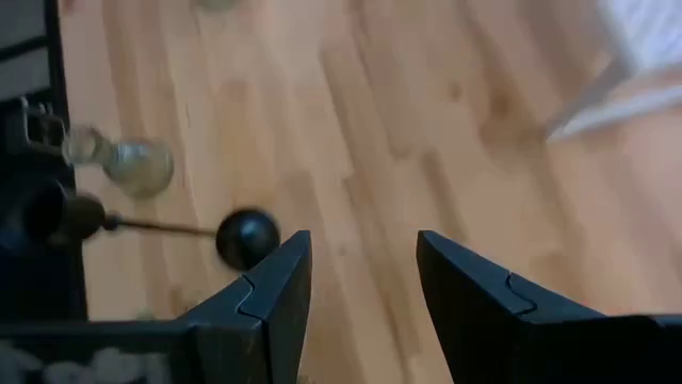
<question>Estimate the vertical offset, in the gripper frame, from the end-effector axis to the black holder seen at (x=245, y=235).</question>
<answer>Down by 108 mm</answer>
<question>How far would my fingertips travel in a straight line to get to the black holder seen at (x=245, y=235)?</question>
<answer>About 261 mm</answer>
